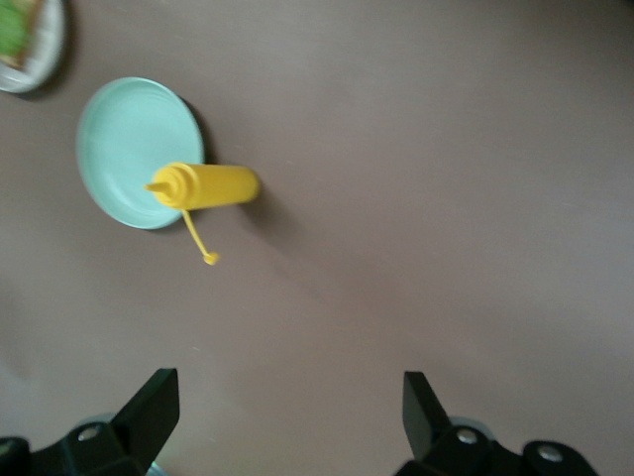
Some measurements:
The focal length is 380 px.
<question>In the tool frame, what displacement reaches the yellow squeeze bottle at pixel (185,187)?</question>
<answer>left: 11.4 centimeters, then up: 8.5 centimeters, then forward: 21.0 centimeters</answer>
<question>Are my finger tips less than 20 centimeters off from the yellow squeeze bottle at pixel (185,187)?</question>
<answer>no</answer>
